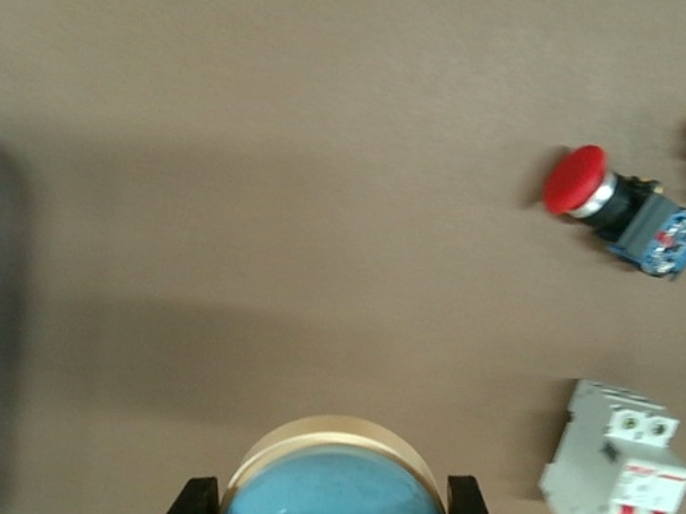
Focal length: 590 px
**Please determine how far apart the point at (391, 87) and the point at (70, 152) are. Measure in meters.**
0.160 m

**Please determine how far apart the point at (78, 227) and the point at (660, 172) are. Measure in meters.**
0.305 m

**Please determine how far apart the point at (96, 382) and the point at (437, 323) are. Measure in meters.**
0.187 m

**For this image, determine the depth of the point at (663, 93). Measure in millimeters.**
300 mm

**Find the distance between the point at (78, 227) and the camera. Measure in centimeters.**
30.2 cm

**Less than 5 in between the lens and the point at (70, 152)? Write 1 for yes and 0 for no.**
0

